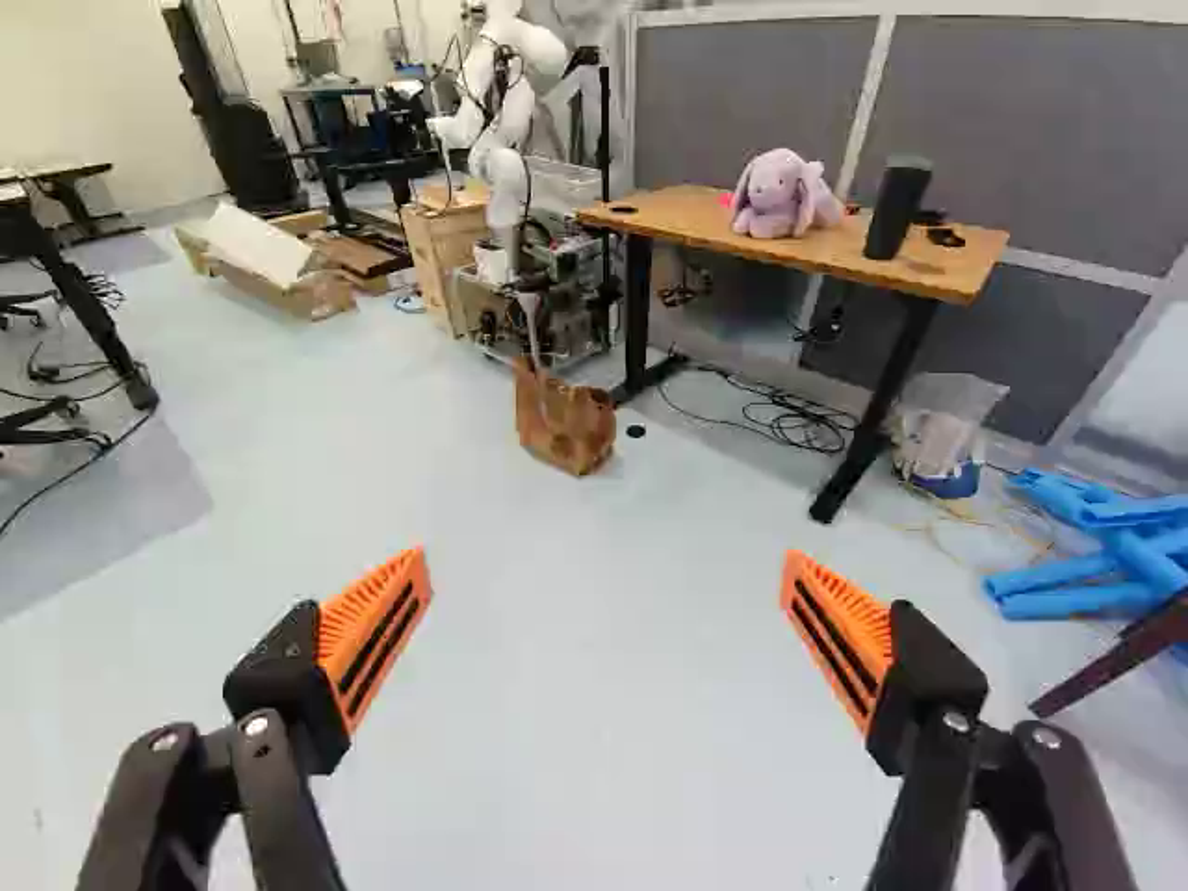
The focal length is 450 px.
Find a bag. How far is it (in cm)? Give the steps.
Pixel: (567, 424)
Endpoints: (514, 400), (615, 443)
Apparent size = sqrt((615 - 514)^2 + (443 - 400)^2) = 110 px
Real size ≈ 36.3 cm
Depth = focal length * real size / apparent size = 450 * 36.3 / 110 = 148.5 cm
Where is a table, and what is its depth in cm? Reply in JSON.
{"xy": [697, 223], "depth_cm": 121.2}
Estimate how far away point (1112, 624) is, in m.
1.039
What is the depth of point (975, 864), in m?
0.705
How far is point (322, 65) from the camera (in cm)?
479.4
